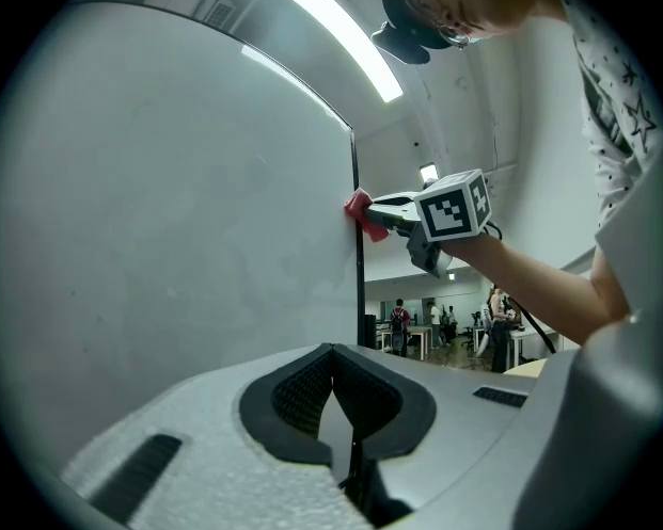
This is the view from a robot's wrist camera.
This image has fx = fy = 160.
Is the point at 346,247 nearer than 17 in to the camera or not?
yes
Does the cloth @ 358,217 lie farther from the camera than the point at 467,228?
yes
I'd like to know the distance between the cloth @ 358,217 and the point at 467,228.
7.5 in
Tell me the distance from the viewpoint to the point at 275,195.
7.7 in
What's the additional depth of the point at 309,191 compared with the point at 431,220?
2.5 in
